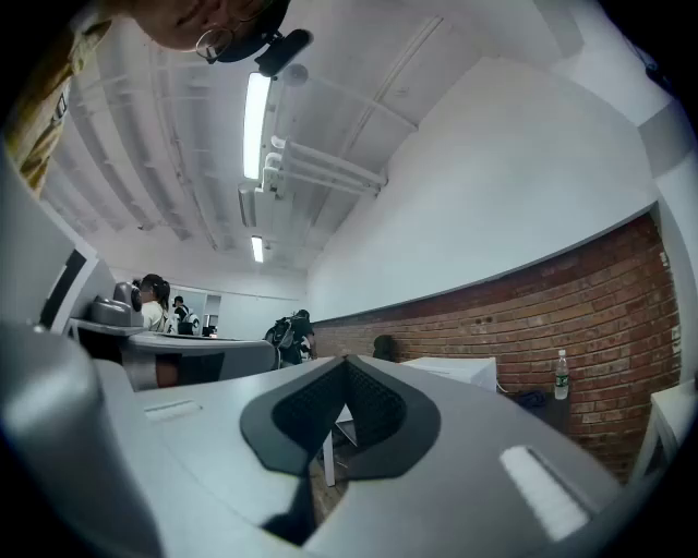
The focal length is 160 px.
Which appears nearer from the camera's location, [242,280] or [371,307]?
[371,307]

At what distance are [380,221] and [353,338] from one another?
159.1 centimetres

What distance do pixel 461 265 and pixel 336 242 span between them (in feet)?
7.702

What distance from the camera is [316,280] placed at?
3.925m

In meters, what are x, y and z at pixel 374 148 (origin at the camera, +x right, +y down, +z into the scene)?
(0.292, -1.470, 1.627)

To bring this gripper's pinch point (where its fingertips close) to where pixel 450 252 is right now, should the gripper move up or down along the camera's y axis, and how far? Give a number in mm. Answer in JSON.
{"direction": "up", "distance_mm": 202}

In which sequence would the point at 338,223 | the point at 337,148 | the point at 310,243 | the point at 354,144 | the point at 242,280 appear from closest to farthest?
the point at 354,144
the point at 337,148
the point at 338,223
the point at 310,243
the point at 242,280

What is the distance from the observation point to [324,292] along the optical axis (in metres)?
3.267

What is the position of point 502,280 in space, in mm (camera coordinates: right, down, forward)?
(892, 33, 757)

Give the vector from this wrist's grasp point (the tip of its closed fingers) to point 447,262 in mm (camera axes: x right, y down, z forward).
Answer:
(655, -138, 884)

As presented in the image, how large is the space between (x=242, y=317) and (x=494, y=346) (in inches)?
194.18

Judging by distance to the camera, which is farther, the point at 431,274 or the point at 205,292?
the point at 205,292

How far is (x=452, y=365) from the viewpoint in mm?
622

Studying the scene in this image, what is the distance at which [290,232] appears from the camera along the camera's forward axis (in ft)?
10.904

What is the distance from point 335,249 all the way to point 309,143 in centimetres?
176.4

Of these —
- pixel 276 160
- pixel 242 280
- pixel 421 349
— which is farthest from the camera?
pixel 242 280

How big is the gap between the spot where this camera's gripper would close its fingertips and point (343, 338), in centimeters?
262.7

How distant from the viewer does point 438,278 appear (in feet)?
3.410

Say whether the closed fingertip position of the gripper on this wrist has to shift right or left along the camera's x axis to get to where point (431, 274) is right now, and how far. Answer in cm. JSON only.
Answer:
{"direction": "right", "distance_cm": 59.0}

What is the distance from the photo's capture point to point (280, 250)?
395.9 cm

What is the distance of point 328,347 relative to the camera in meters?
3.067

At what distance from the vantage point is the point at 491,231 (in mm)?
735

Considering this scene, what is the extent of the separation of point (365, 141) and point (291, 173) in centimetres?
90.7

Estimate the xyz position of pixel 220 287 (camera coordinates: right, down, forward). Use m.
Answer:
(-3.561, 0.337, 3.874)

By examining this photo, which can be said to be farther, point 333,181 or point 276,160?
point 333,181

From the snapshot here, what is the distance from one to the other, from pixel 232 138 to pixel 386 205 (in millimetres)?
2203

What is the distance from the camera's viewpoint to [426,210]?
1.185 metres
